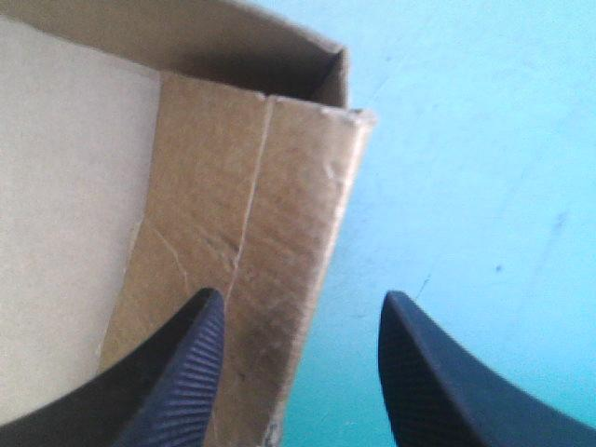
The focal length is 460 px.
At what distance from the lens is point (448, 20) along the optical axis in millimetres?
204

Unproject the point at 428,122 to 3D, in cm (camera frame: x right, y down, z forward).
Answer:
(6.1, -3.7, 21.2)

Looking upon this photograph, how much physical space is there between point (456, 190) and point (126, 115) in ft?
0.501

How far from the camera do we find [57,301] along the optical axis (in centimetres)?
20.3

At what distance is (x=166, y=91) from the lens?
0.621 feet

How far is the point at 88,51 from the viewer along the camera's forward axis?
0.188 meters

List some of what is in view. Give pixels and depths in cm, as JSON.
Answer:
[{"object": "wall", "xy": [252, 205], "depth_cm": 12.9}]

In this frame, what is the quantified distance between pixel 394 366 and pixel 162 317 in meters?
0.095

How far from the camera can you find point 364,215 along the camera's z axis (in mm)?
217

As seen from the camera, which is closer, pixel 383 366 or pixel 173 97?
pixel 383 366

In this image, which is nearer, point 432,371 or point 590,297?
point 432,371

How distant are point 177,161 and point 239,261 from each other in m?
0.059

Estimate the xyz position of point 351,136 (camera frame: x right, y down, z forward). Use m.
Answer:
(0.012, -0.015, 0.103)

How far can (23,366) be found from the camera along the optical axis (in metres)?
0.206

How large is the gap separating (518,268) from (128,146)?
0.193 metres

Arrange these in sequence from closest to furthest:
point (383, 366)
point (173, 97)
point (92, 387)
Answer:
point (92, 387), point (383, 366), point (173, 97)

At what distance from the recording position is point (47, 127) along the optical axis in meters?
0.190

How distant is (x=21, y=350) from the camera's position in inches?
8.07
